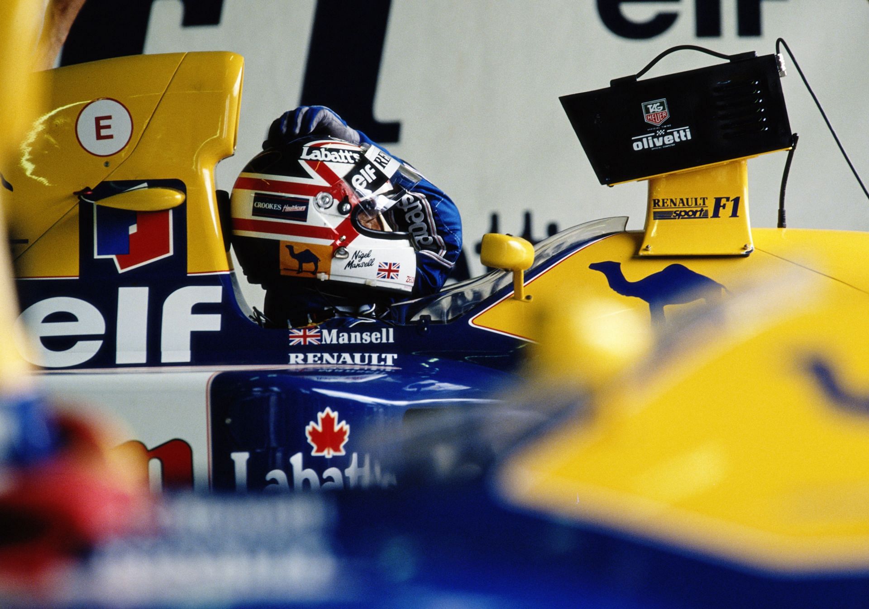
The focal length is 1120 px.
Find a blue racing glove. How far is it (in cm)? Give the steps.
Location: (309, 126)
Opposite edges: (269, 128), (366, 137)
Size in pixels = √((366 - 269)² + (137 - 128)²) = 97 px
Physical size ≈ 17.9 cm
Depth = focal length · physical size / size in pixels = 1120 · 17.9 / 97 = 206.7 cm
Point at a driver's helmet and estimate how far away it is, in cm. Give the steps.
Location: (323, 216)
Opposite edges: (231, 203), (408, 235)
Size in pixels = √((408 - 231)² + (235 - 203)²) = 180 px
Physical size ≈ 31.9 cm
Depth = focal length · physical size / size in pixels = 1120 · 31.9 / 180 = 198.5 cm
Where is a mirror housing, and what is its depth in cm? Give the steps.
Location: (508, 258)
Opposite edges: (490, 233), (530, 299)
Size in pixels = √((530 - 490)² + (299 - 233)²) = 77 px
Physical size ≈ 13.0 cm
Depth = focal length · physical size / size in pixels = 1120 · 13.0 / 77 = 189.1 cm
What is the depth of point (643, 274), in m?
1.902
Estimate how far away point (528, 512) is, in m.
1.612
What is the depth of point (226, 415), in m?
1.689
